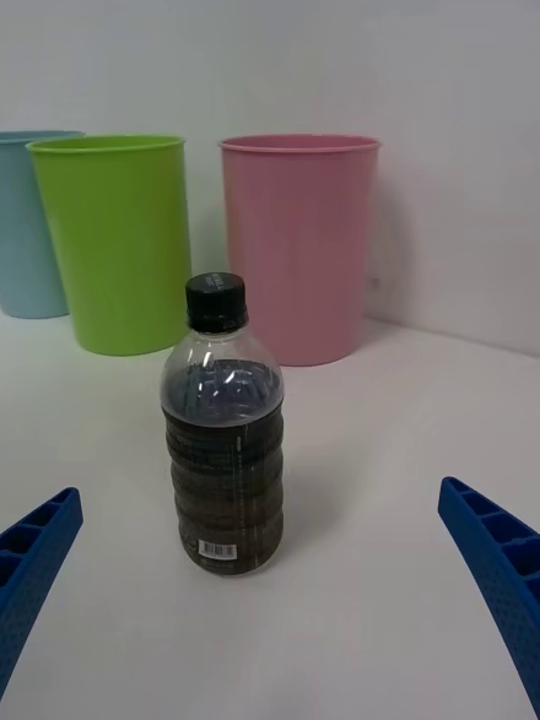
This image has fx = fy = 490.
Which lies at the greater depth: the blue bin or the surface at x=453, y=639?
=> The blue bin
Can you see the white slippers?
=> No
